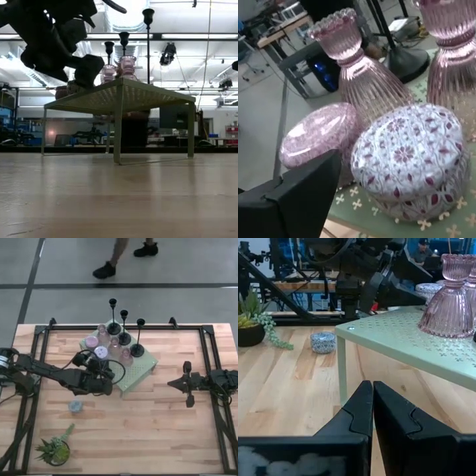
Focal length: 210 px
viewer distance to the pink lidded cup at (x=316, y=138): 0.5 feet.
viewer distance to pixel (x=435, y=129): 0.3 feet.
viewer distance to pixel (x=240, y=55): 13.4 feet.
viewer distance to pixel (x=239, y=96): 12.8 feet.
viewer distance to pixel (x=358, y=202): 0.5 feet.
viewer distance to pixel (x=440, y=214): 0.3 feet.
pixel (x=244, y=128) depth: 9.1 feet.
